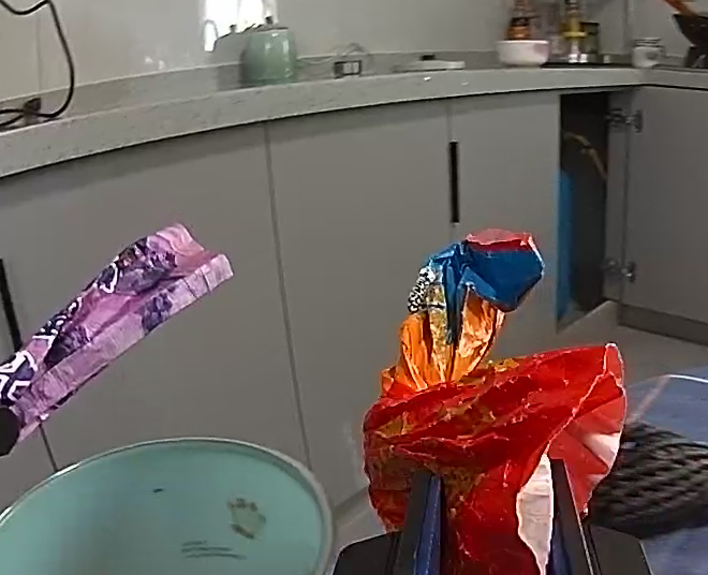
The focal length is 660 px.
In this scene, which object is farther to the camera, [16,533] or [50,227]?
[50,227]

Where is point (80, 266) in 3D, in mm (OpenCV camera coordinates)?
(-321, -27, 729)

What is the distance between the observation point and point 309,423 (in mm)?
1043

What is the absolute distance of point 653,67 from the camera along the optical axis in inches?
63.98

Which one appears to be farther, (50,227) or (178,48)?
(178,48)

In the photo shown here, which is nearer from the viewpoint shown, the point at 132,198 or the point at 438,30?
the point at 132,198

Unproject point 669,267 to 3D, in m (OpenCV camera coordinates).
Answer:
(0.890, -0.063, 1.732)

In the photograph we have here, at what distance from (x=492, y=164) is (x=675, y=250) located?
2.580ft

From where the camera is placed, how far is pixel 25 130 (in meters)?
0.628

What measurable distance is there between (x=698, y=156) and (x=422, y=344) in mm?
1704

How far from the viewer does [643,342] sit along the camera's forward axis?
177.5 centimetres

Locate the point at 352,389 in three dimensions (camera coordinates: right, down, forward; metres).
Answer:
(-0.004, 0.170, 1.104)

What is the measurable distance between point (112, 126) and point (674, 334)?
1.652m

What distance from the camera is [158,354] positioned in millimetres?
828

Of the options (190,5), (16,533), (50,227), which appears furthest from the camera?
(190,5)

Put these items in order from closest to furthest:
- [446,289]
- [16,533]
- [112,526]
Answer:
[446,289]
[16,533]
[112,526]

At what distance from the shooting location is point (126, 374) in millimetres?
796

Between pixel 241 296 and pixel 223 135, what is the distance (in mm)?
220

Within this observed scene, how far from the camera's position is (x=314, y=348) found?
1024mm

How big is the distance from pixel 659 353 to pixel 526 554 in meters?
1.807

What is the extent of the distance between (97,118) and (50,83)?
62.9 cm

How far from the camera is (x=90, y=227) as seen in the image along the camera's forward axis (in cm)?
72.8

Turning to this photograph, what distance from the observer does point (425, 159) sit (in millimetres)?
1116
